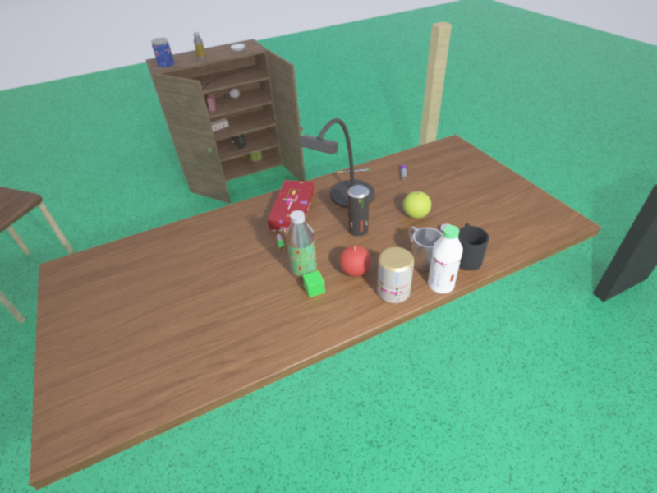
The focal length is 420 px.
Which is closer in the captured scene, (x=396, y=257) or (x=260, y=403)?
(x=396, y=257)

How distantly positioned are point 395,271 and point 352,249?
145 mm

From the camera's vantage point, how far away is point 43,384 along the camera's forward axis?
83.4 centimetres

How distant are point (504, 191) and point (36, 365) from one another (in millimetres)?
1245

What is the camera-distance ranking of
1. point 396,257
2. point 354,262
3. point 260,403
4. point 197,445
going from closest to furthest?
point 396,257
point 354,262
point 197,445
point 260,403

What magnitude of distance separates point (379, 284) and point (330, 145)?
33.1 cm

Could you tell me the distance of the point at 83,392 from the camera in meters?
0.82

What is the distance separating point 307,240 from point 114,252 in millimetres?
556

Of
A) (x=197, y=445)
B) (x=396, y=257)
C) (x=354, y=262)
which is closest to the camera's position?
(x=396, y=257)

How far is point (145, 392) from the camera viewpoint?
810 mm

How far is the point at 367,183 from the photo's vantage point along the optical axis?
126.1 cm

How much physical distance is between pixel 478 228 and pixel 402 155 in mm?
496

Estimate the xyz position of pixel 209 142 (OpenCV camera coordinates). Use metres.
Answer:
(-0.666, -0.583, 2.351)

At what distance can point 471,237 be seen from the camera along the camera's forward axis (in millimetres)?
1021

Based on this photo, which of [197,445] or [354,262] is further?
[197,445]

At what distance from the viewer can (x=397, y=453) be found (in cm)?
148.0

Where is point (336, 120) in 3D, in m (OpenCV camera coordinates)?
(0.019, -0.302, 1.004)

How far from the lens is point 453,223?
1135 millimetres

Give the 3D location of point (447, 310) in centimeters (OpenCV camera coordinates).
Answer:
(54.7, 29.3, 193.2)

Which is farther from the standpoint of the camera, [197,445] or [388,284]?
[197,445]

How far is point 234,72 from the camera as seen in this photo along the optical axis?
2.58 meters

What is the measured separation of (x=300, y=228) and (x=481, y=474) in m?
1.11

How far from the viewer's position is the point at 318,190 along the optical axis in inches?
50.39
